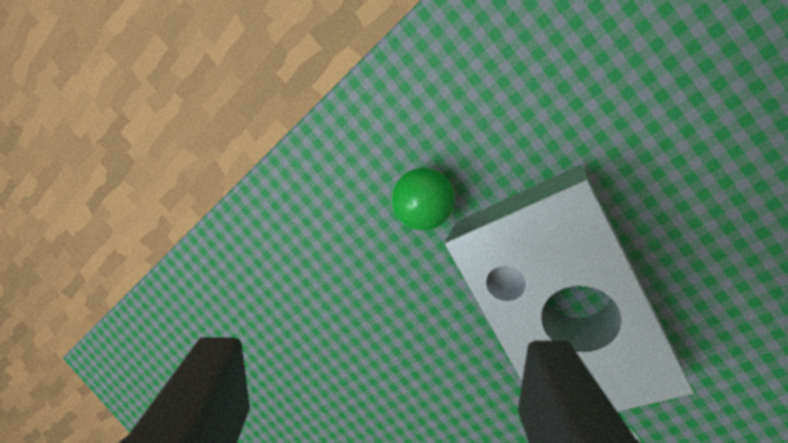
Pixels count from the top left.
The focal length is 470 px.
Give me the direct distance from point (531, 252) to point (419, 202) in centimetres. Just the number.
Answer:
7
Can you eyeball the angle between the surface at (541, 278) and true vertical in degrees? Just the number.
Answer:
90
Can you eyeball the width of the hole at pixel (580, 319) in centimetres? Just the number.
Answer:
4
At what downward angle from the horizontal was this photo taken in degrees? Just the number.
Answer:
64
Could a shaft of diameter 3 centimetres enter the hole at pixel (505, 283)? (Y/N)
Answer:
N
